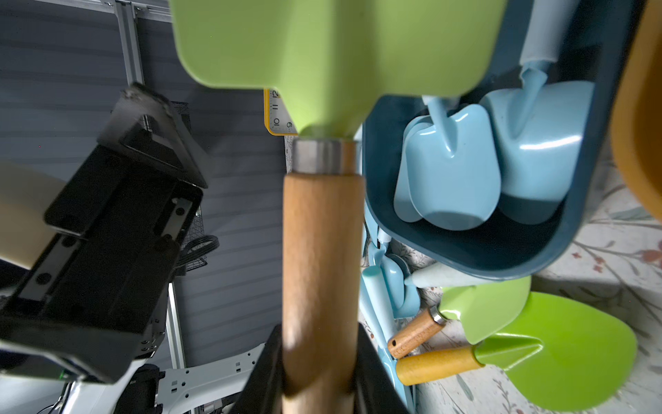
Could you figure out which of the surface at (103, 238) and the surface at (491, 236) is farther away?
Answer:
The surface at (491, 236), it's more distant.
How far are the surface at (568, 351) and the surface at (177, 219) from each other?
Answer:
The distance is about 26 centimeters.
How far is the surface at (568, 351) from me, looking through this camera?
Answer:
About 15 centimeters.
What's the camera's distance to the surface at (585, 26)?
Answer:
It's roughly 13 centimeters from the lens.
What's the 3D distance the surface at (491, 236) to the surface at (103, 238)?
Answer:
roughly 25 centimeters
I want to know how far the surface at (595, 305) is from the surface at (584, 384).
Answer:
I get 5 centimeters.
